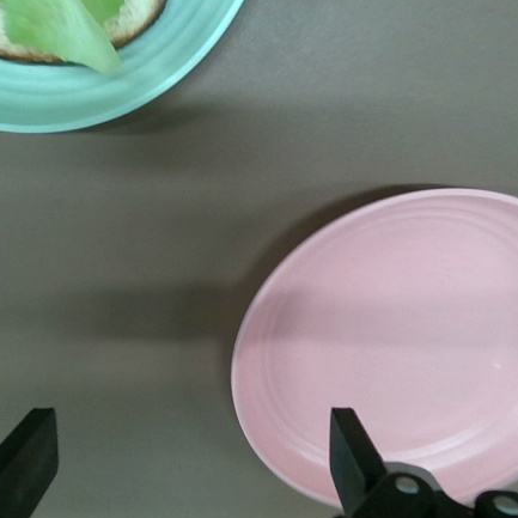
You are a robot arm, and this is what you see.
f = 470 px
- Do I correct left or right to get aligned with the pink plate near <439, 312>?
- With the gripper as reference, the pink plate near <439, 312> sits to the right.
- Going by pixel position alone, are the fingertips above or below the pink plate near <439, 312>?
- In the shot, the fingertips are below the pink plate near <439, 312>.
